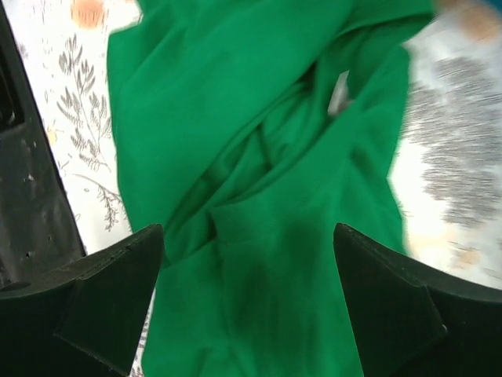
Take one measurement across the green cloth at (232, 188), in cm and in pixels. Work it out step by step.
Real size ≈ 18.5 cm
Edge pixels: (120, 188), (389, 188)
Apparent size = 389 - 120 = 269 px
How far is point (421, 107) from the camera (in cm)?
23.5
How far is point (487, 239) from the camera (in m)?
0.229
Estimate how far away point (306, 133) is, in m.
0.184
